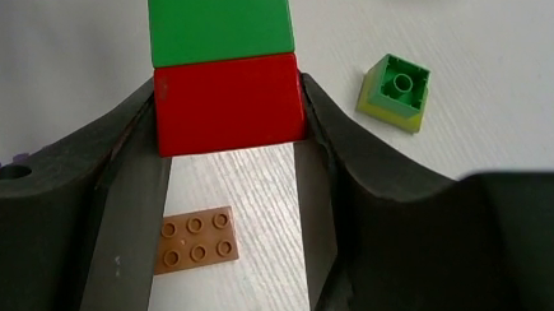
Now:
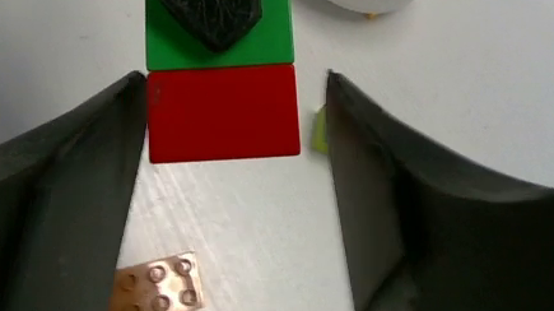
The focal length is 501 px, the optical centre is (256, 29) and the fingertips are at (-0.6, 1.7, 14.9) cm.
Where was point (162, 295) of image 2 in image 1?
[199, 245]
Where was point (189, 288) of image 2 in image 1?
[225, 240]
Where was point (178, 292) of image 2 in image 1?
[215, 243]
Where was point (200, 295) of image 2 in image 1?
[236, 247]
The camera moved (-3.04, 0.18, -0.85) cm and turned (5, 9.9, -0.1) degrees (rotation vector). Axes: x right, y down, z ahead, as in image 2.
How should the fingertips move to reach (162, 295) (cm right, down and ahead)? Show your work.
Same point in image 1: (199, 245)
Lens distortion: small
Corrected for the turn = (199, 245) rotated by (-5, -9.9, 0.1) degrees = (103, 308)
Disparity in x = 103 - 162 = -59 px
Pixels from centre = 103 - 256 = -153 px
Depth = (focal length · move right - pixels from centre · move ahead) / disparity = (501 · (-3.04) - (-153) · (-0.85)) / (-59) = (-1523.04 - 130.05) / (-59) = -1653.09 / (-59) = 28.0 cm
Right of the camera = (x - centre x) · depth / focal length = (162 - 256) · 28.0 / 501 = -5.3 cm
Down from the camera = (y - centre y) · depth / focal length = (295 - 29) · 28.0 / 501 = 14.9 cm
Offset = (right, down, depth) - fingertips = (-5.3, 14.9, 28.0) - (-0.6, 1.7, 14.9) = (-4.7, 13.2, 13.1) cm
Would closing now pinch that exact spot? no
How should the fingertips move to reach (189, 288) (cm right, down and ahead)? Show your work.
Same point in image 1: (225, 240)
Lens distortion: small
Corrected for the turn = (225, 240) rotated by (-5, -9.9, 0.1) degrees = (132, 300)
Disparity in x = 132 - 189 = -57 px
Pixels from centre = 132 - 256 = -124 px
Depth = (focal length · move right - pixels from centre · move ahead) / disparity = (501 · (-3.04) - (-124) · (-0.85)) / (-57) = (-1523.04 - 105.4) / (-57) = -1628.44 / (-57) = 28.6 cm
Right of the camera ≈ -3.9 cm
Down from the camera ≈ 15.0 cm
Offset = (right, down, depth) - fingertips = (-3.9, 15.0, 28.6) - (-0.6, 1.7, 14.9) = (-3.3, 13.3, 13.7) cm
Would closing now pinch that exact spot? no
